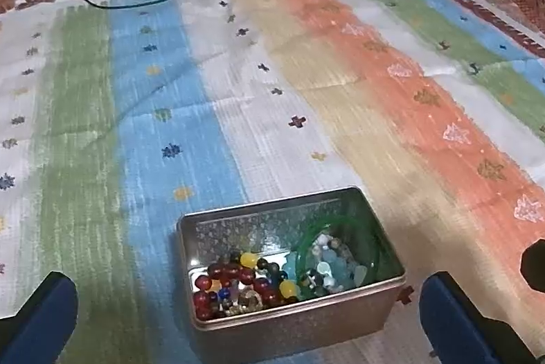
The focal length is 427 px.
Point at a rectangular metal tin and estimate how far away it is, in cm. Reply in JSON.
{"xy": [300, 329], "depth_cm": 25.9}
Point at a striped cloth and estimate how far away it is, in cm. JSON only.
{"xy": [74, 145], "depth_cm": 44.6}
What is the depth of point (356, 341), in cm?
28.6
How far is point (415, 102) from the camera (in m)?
0.512
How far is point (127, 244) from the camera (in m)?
0.352
